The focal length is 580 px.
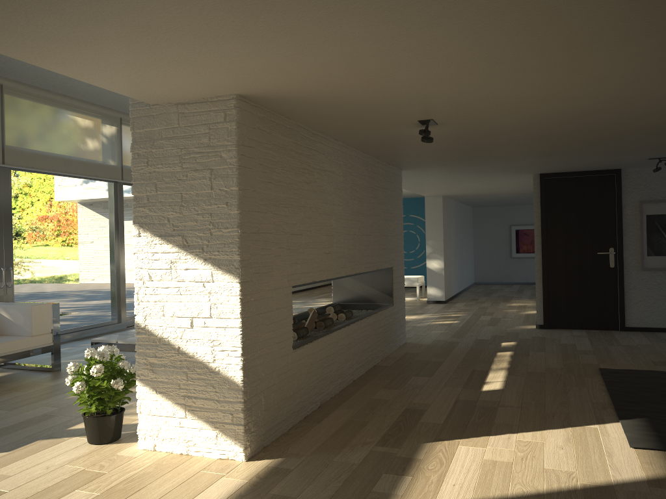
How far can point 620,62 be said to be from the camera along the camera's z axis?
2.66 meters

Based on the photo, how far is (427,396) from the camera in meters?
4.25

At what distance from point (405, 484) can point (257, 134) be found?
199 cm

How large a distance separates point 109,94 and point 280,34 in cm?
565

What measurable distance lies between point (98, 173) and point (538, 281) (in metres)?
5.87

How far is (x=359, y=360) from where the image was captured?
4.92 m

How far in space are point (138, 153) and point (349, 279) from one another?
336cm

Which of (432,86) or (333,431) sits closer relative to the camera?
(432,86)

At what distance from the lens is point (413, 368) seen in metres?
5.21

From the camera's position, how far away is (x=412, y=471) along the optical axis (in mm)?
2880

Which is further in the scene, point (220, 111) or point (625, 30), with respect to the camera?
point (220, 111)

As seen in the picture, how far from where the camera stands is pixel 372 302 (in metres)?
6.16

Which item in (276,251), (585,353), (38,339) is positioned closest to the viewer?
(276,251)

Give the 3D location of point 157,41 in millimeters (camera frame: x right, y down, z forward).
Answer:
(-683, -781, 2240)

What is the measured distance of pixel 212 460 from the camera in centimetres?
308

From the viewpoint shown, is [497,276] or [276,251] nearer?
[276,251]

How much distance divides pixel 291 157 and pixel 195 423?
5.58 ft

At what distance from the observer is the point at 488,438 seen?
3331mm

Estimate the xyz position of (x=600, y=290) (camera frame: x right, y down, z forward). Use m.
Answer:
(3.26, 0.59, 7.03)

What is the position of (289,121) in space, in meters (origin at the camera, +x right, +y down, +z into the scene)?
(-0.28, -0.77, 3.69)

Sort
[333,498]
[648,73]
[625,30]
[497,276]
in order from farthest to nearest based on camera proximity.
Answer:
[497,276]
[648,73]
[333,498]
[625,30]

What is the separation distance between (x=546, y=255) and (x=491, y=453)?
15.1 feet

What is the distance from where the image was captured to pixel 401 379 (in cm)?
479
